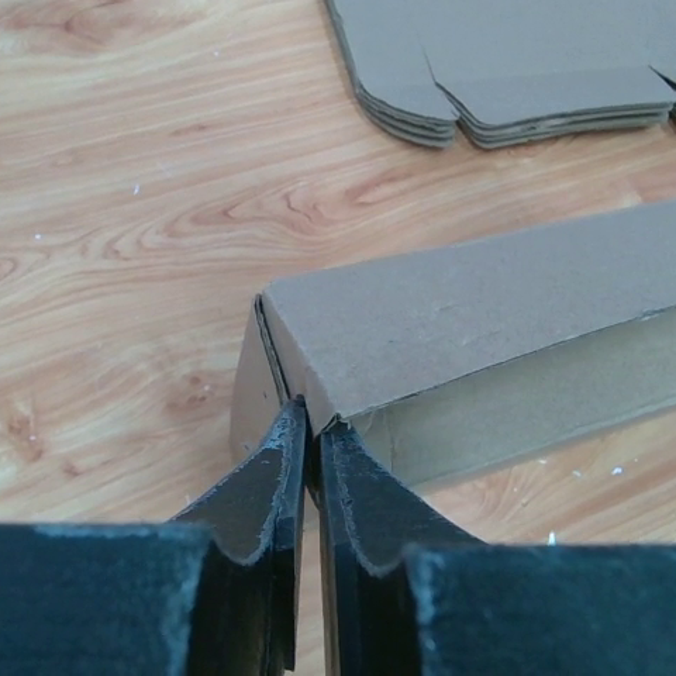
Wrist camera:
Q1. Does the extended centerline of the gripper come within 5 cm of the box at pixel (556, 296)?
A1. no

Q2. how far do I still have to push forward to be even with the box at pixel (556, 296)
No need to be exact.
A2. approximately 0.03 m

